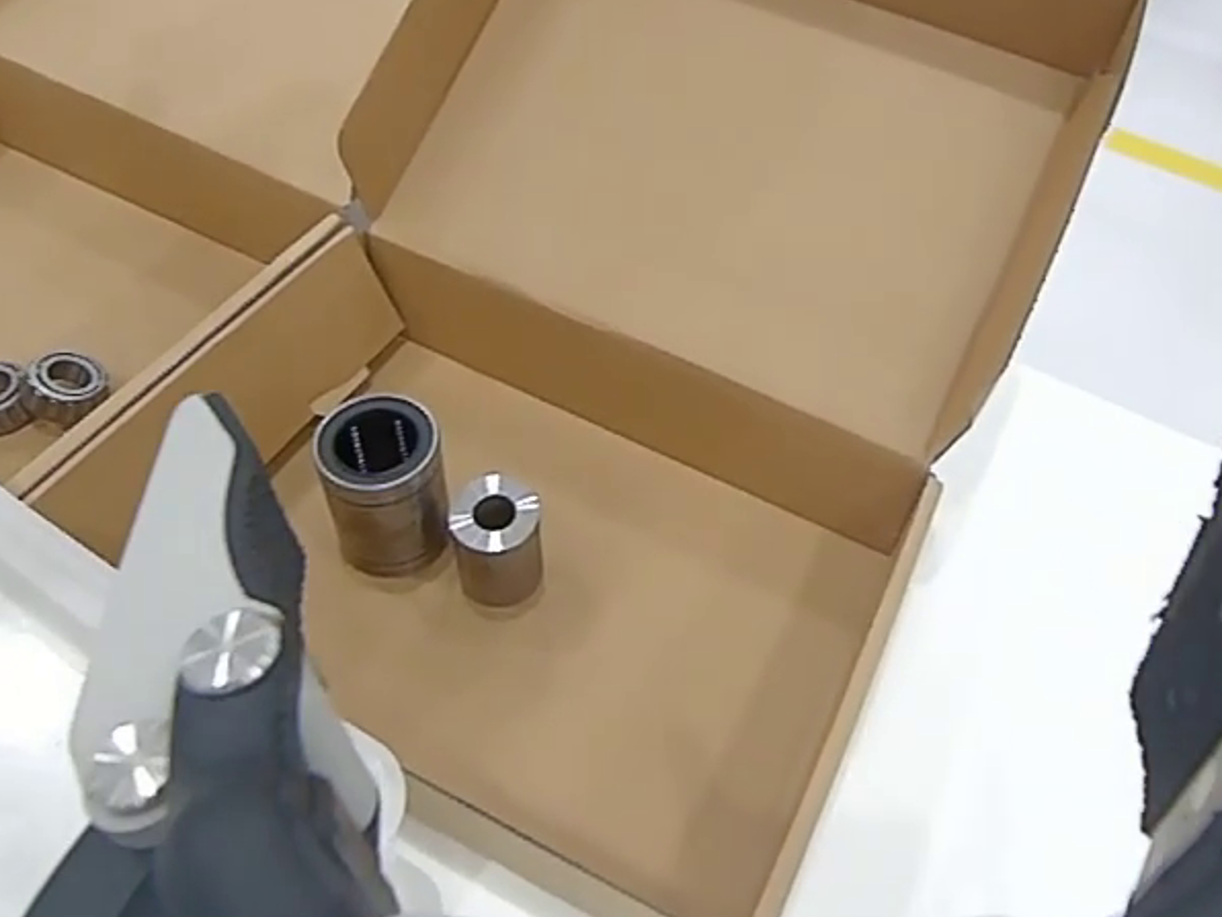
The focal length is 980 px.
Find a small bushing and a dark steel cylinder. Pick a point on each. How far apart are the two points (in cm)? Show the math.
Small bushing: pixel (495, 542), depth ≈ 40.8 cm
Dark steel cylinder: pixel (380, 483), depth ≈ 39.5 cm
Difference across the image ≈ 5.1 cm
Depth difference = 40.8 - 39.5 = 1.3 cm
Straight-line distance = √(difference across the image² + depth difference²) = √(5.1² + 1.3²) = 5.3 cm
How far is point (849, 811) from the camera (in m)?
0.397
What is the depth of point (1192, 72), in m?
2.271
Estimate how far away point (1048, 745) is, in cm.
42.7
